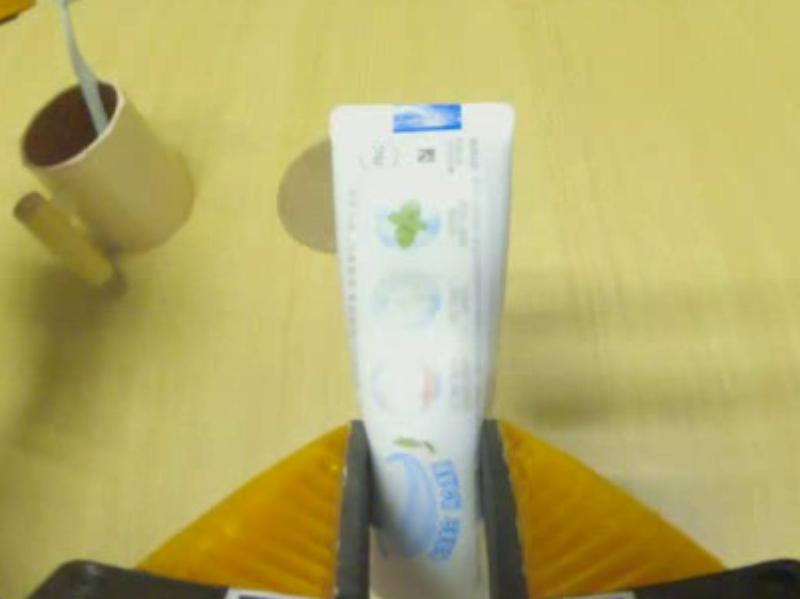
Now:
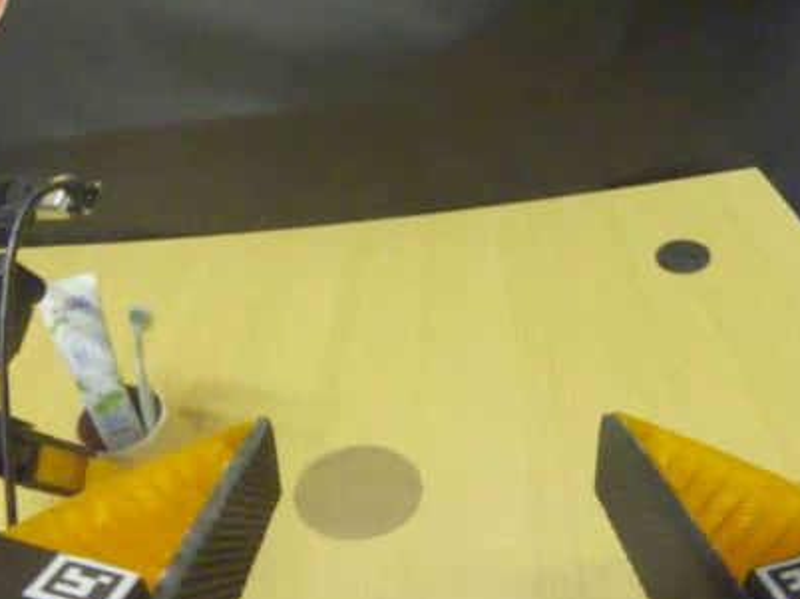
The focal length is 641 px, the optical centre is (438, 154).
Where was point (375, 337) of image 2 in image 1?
[362, 17]
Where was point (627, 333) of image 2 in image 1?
[635, 3]
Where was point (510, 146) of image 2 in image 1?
out of view
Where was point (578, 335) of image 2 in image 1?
[583, 7]
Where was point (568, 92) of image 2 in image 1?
out of view
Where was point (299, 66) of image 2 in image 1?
out of view
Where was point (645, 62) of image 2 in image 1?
out of view
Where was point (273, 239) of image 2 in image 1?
out of view
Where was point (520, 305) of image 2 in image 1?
out of view
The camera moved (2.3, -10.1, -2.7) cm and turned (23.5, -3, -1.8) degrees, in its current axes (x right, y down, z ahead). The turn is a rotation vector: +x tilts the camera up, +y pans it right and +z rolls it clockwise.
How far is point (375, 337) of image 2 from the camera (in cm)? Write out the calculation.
Match in image 1: (362, 17)
Lens distortion: too large to triangulate
Depth ≈ 56.7 cm
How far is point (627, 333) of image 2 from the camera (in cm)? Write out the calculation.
Match in image 1: (635, 3)
Lens distortion: too large to triangulate
Depth ≈ 51.7 cm
